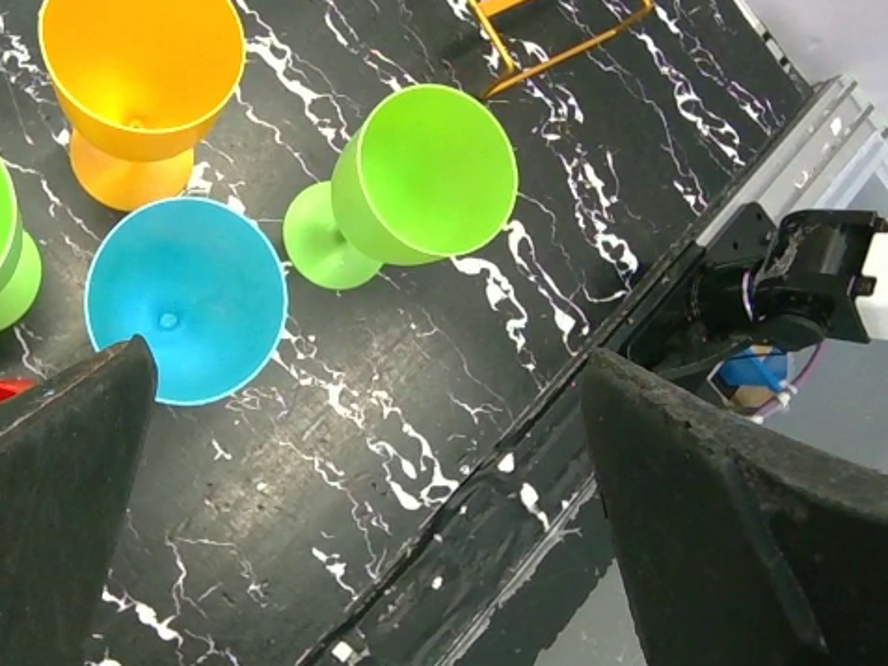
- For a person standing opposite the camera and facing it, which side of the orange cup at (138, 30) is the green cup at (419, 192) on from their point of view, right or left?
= left
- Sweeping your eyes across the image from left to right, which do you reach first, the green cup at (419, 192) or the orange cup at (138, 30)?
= the orange cup
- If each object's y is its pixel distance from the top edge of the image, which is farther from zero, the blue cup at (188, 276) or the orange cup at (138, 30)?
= the blue cup
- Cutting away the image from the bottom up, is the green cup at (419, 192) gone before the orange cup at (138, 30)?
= yes
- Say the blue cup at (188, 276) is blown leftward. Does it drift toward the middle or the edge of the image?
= the edge
